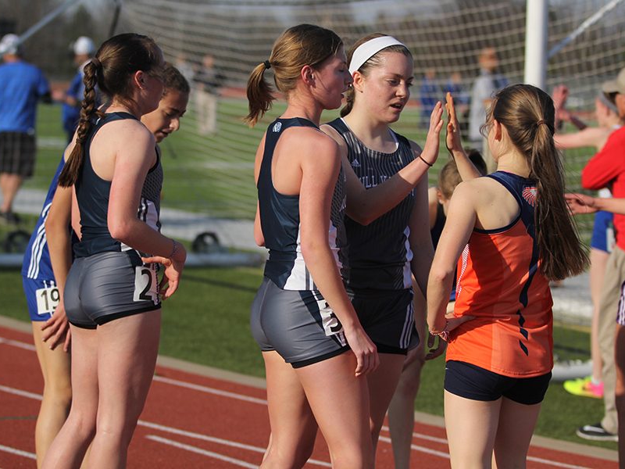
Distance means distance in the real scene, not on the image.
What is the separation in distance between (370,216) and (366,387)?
742mm

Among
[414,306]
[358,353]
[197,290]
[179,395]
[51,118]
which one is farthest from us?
[51,118]

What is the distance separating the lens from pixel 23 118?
2379cm

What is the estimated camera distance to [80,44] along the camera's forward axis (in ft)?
77.8

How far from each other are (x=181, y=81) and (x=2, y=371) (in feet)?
17.2

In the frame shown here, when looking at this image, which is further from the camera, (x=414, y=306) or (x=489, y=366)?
(x=414, y=306)

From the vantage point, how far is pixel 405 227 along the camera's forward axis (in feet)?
24.4

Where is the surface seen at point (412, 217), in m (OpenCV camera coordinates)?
(0.37, -0.06, 7.53)

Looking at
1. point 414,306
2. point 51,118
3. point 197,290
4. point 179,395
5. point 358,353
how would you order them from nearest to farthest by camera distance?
point 358,353 → point 414,306 → point 179,395 → point 197,290 → point 51,118

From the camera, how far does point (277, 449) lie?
22.0ft

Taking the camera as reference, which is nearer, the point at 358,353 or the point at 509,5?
the point at 358,353

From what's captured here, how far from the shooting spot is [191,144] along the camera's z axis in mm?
42319

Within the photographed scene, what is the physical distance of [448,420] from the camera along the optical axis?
666cm

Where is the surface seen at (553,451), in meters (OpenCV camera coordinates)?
(1.28, 1.15, 10.80)

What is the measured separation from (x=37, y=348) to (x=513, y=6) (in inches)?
566

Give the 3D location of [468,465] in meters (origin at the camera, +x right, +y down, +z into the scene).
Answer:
(0.50, 0.74, 6.52)

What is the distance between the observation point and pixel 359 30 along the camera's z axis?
89.2 feet

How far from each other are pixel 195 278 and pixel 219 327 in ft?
13.6

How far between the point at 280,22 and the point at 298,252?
2012cm

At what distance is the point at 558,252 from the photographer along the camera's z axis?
6.67 m

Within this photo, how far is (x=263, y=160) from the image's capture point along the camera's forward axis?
6547 millimetres

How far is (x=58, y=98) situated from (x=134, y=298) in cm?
1653

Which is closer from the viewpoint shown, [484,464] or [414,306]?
[484,464]
